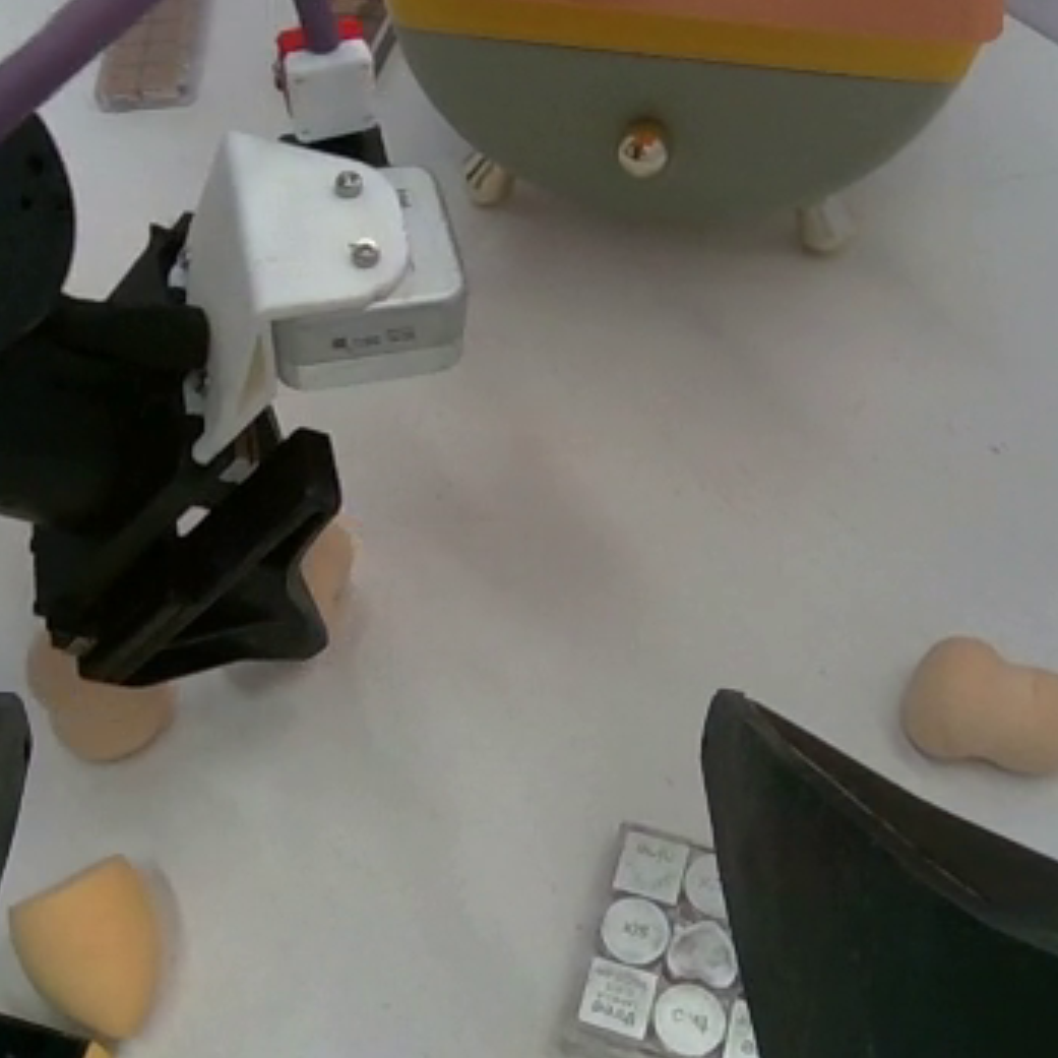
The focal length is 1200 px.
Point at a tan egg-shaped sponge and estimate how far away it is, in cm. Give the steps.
Position in the image: (83, 934)
Endpoints: (63, 884), (137, 1028)
Apparent span = √((137 − 63)² + (1028 − 884)²) = 162 px
Actual span ≈ 4.7 cm
Depth = focal length × actual span ÷ apparent span = 1200 × 4.7 ÷ 162 = 34.8 cm
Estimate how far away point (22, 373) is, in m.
0.269
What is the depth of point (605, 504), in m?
0.453
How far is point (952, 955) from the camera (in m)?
0.084
